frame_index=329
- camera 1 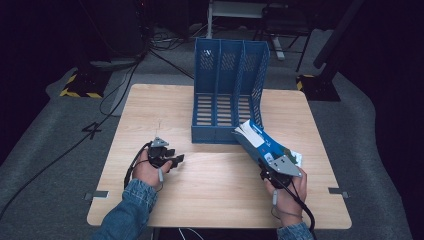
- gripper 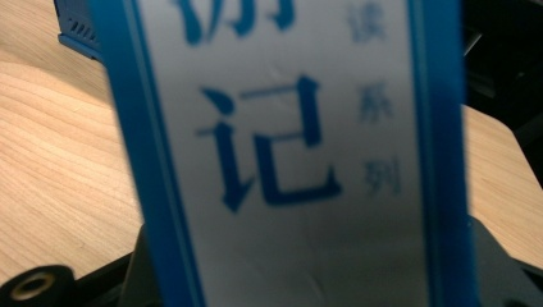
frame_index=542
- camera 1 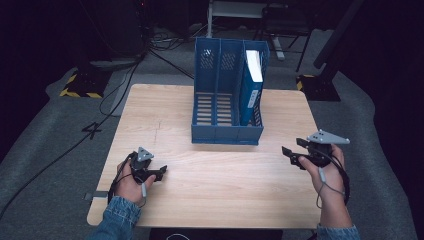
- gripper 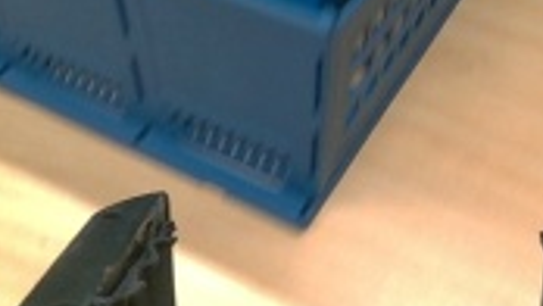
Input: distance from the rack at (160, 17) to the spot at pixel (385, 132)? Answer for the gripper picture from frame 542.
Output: About 4.6 in.
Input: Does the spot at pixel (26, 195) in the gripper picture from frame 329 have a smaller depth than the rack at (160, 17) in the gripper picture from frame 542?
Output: Yep.
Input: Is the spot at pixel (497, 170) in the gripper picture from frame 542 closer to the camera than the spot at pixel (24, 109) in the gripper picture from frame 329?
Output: Nope.
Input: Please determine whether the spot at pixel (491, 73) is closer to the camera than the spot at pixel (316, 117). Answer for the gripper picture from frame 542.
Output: Nope.
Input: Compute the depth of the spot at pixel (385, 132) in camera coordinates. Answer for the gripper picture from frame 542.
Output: About 12.1 in.
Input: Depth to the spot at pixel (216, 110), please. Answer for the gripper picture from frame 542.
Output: About 10.5 in.
